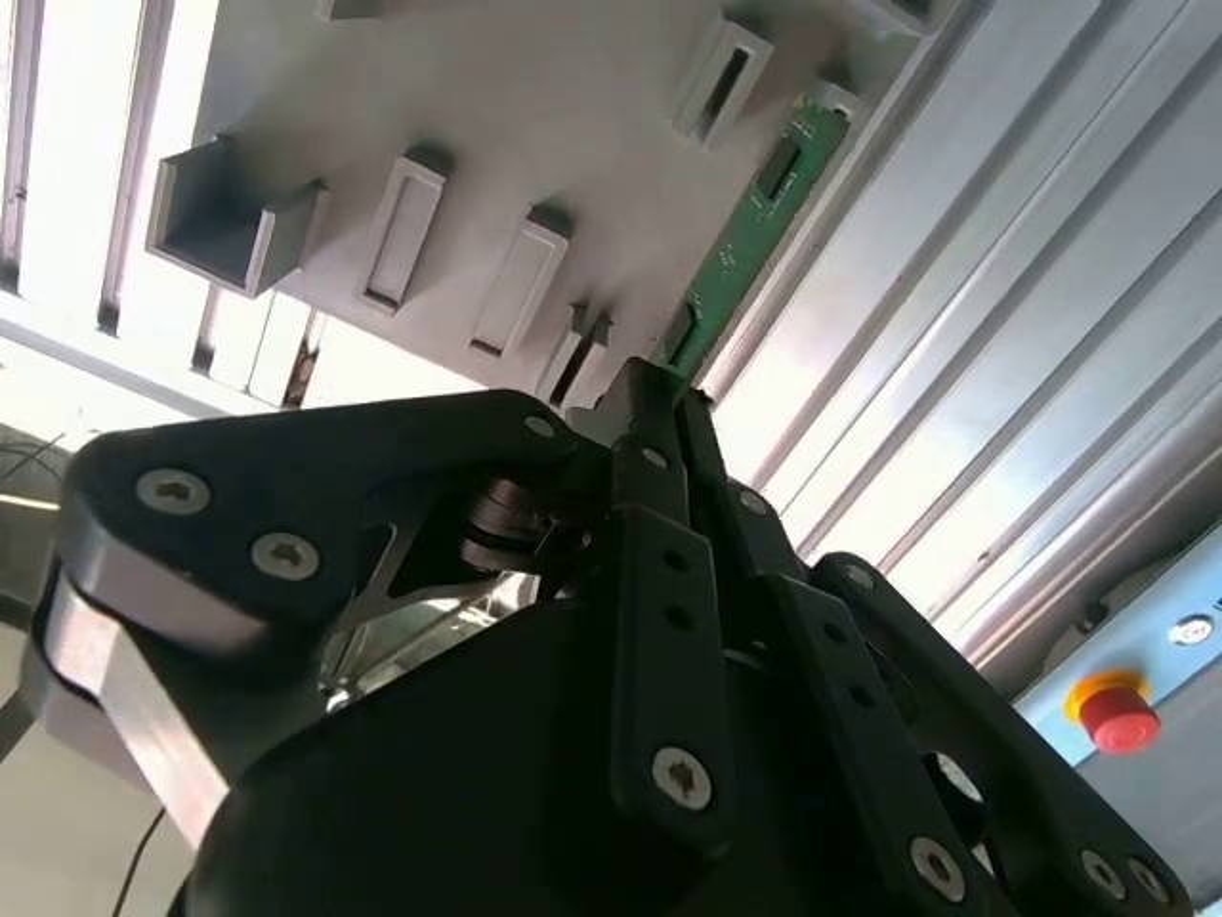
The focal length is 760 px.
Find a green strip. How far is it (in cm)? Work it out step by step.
Position in the image: (816, 128)
Endpoints: (675, 368), (826, 109)
Size in pixels = sqrt((826 - 675)**2 + (368 - 109)**2) = 300 px
Actual size ~ 6.0 cm
Depth = focal length * actual size / size in pixels = 760 * 6.0 / 300 = 15.2 cm
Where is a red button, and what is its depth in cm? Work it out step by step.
Position in the image: (1121, 725)
Endpoints: (1103, 691), (1137, 749)
Size in pixels = sqrt((1137 - 1103)**2 + (749 - 691)**2) = 67 px
Actual size ~ 2.8 cm
Depth = focal length * actual size / size in pixels = 760 * 2.8 / 67 = 31.8 cm
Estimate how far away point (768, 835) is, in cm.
7.2
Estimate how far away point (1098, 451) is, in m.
0.32
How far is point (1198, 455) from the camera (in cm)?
32.2
